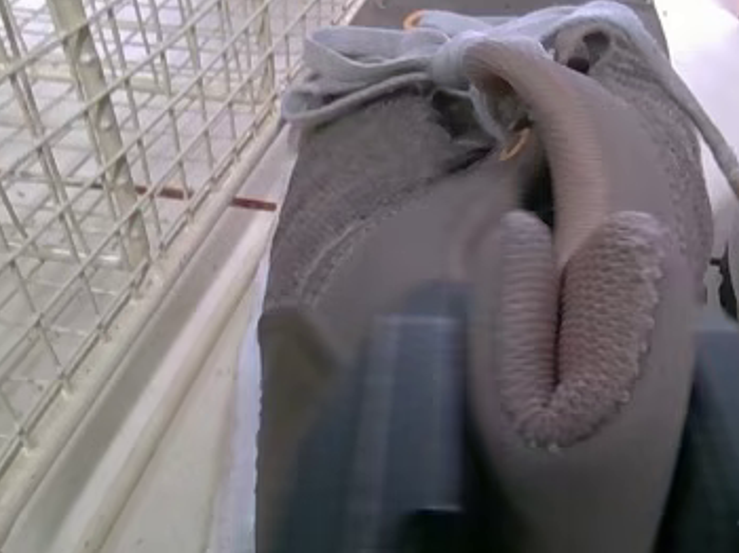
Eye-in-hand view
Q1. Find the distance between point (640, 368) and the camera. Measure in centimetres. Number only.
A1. 6.4

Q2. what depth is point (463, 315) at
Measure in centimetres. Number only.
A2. 7.6

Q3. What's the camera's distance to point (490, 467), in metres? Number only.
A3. 0.066

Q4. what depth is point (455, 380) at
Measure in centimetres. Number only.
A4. 6.9

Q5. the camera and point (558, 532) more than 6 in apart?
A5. Nope

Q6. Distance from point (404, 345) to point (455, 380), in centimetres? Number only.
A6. 0.6

